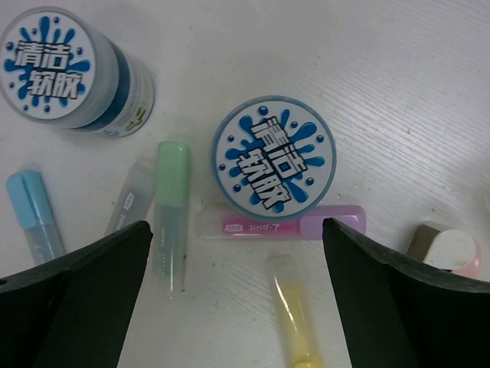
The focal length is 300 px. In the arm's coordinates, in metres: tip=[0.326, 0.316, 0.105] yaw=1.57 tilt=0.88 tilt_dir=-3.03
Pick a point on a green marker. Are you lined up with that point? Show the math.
Green marker: at (174, 153)
Spot straight below the gripper: (251, 214)
Offset right in the picture ≈ -0.053 m
Offset up in the picture ≈ 0.043 m
Picture right, in the arm's axes = (cos(yaw), sin(yaw)) = (cos(1.57), sin(1.57)) = (0.001, 1.000)
Picture up, in the arm's axes = (-sin(yaw), cos(yaw)) = (-1.000, 0.001)
Move = offset right × picture right + offset up × picture up = -0.053 × (0.001, 1.000) + 0.043 × (-1.000, 0.001) = (-0.043, -0.053) m
Goal = tip + move = (0.326, 0.316) + (-0.043, -0.053) = (0.283, 0.263) m
Distance to move = √((-0.043)² + (-0.053)²) = 0.068 m
Lined up (within 0.02 m)? 0.068 ≥ 0.02, so no
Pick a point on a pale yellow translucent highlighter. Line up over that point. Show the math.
Pale yellow translucent highlighter: at (288, 290)
Spot straight below the gripper: (251, 214)
Offset right in the picture ≈ 0.026 m
Offset up in the picture ≈ -0.057 m
Picture right, in the arm's axes = (cos(yaw), sin(yaw)) = (cos(1.57), sin(1.57)) = (0.001, 1.000)
Picture up, in the arm's axes = (-sin(yaw), cos(yaw)) = (-1.000, 0.001)
Move = offset right × picture right + offset up × picture up = 0.026 × (0.001, 1.000) + (-0.057) × (-1.000, 0.001) = (0.057, 0.026) m
Goal = tip + move = (0.326, 0.316) + (0.057, 0.026) = (0.383, 0.342) m
Distance to move = √(0.057² + 0.026²) = 0.063 m
Lined up already (within 0.02 m)? 0.063 ≥ 0.02, so no
